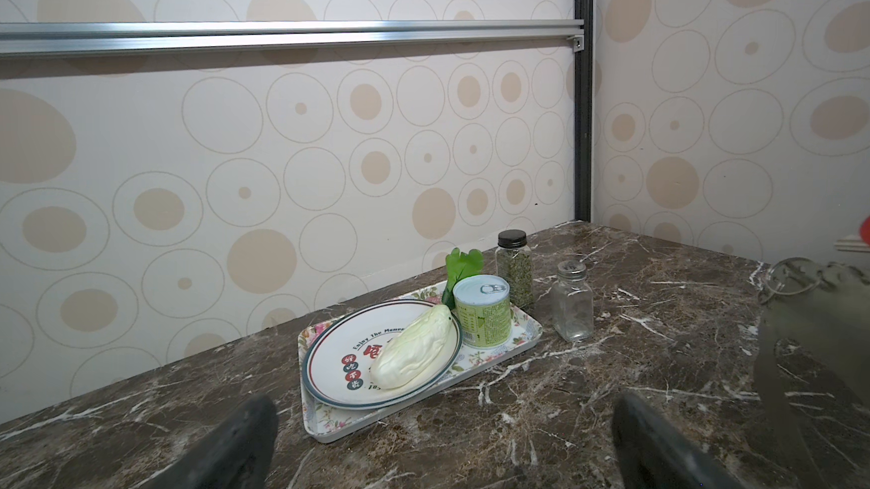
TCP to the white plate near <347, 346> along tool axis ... 27.8 cm.
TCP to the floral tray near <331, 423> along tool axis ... 15.8 cm.
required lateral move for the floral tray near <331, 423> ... Left.
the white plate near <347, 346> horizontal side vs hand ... Left.
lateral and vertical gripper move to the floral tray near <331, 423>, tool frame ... 10.9 cm to the left, then 23.3 cm down.
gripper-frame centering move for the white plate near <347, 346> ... 12.3 cm to the left, then 25.7 cm down.
